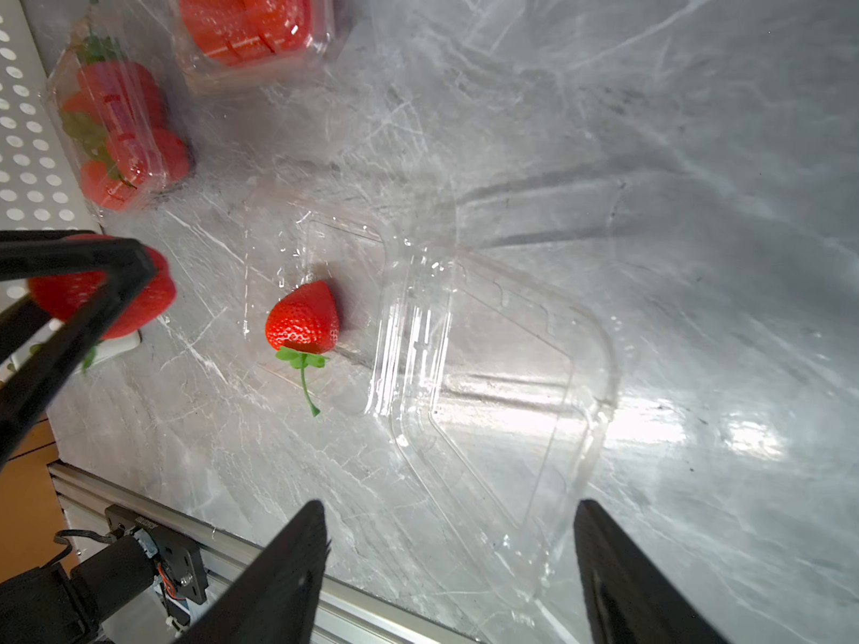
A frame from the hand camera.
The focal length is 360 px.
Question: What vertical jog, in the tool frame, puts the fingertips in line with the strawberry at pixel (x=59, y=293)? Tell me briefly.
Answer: Go 3.3 cm up.

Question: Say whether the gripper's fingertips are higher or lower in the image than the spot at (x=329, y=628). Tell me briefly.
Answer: In the image, the gripper's fingertips appear higher than the spot at (x=329, y=628).

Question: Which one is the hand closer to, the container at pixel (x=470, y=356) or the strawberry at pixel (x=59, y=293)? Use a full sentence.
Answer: Of the container at pixel (x=470, y=356) and the strawberry at pixel (x=59, y=293), the one the claw is nearest to is the container.

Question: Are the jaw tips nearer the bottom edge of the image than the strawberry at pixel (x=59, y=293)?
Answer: Yes.

